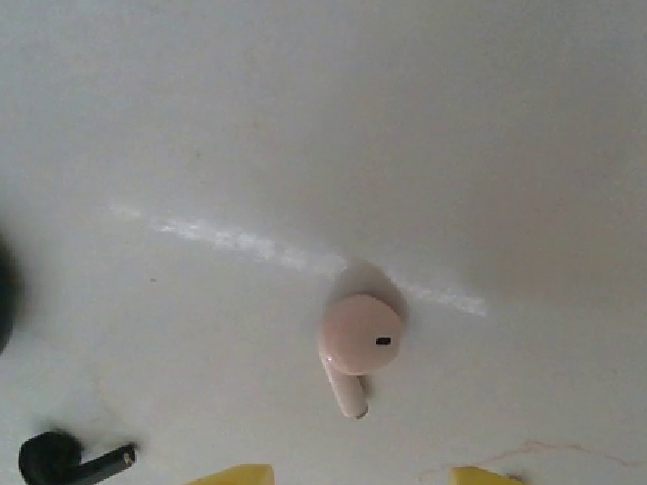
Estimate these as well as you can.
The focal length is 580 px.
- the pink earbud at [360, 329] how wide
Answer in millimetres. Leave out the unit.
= 14
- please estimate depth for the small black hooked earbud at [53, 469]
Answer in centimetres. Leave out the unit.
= 15.7
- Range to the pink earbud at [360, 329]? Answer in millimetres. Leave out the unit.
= 118
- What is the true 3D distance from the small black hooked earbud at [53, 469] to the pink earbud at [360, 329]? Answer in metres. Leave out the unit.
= 0.101
